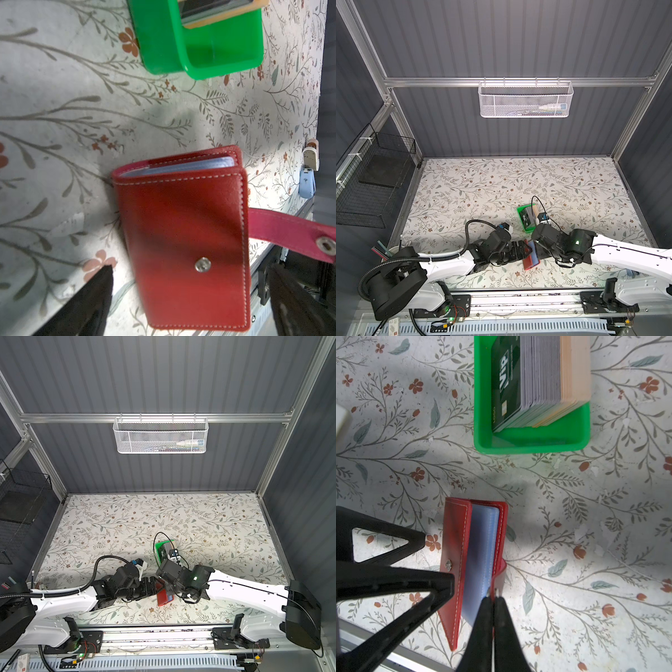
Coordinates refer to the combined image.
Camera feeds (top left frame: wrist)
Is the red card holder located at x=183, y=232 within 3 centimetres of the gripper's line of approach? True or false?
True
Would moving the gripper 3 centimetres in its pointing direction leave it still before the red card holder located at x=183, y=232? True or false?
False
